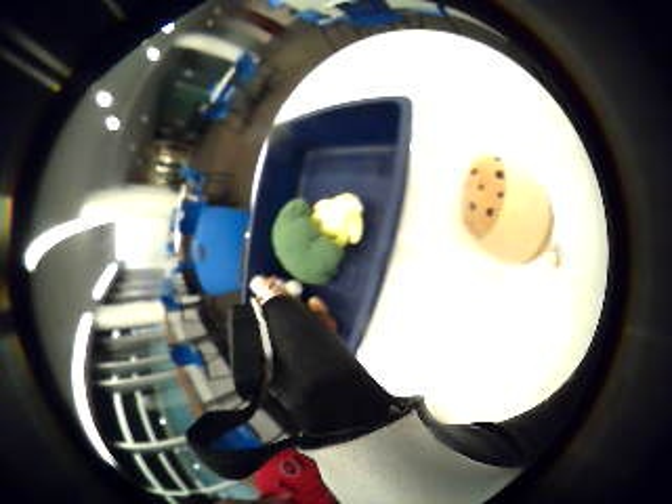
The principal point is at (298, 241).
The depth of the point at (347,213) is 22.8cm.
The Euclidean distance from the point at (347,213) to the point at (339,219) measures 1.5cm.
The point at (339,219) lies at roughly 23.2cm from the camera.
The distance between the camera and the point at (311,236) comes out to 24.7cm.
